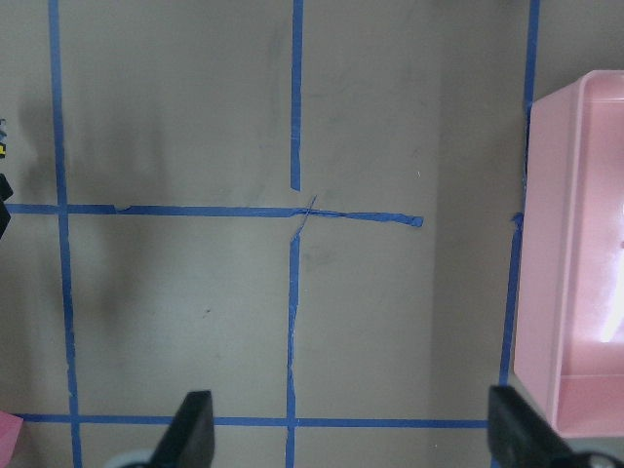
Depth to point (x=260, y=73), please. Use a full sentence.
Along the camera's viewing axis, point (x=260, y=73) is 452 mm out.
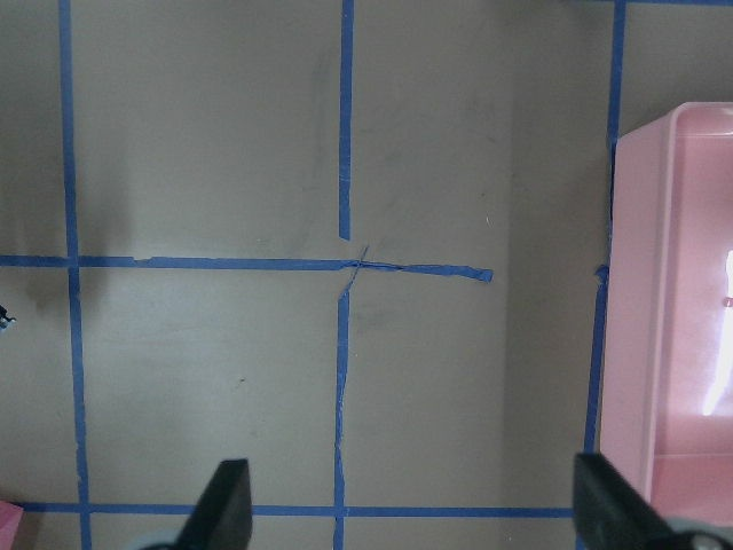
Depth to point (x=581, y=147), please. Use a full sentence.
Along the camera's viewing axis, point (x=581, y=147) is 469 mm out.
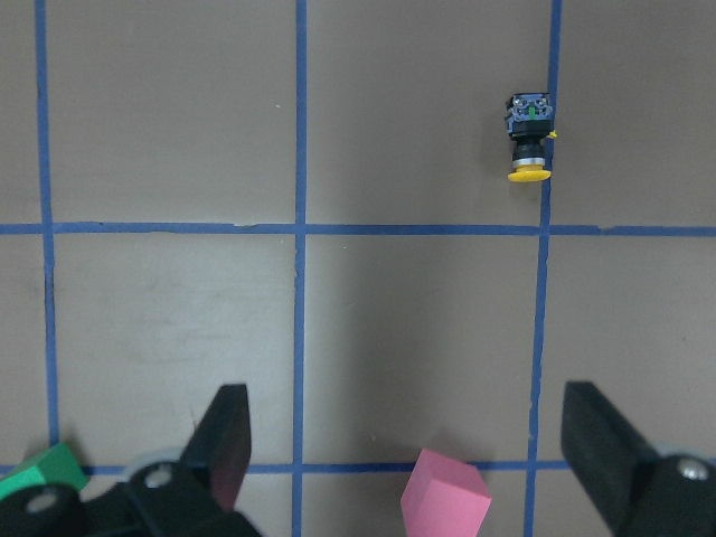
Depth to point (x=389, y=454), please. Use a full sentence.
Along the camera's viewing axis, point (x=389, y=454) is 527 mm out.
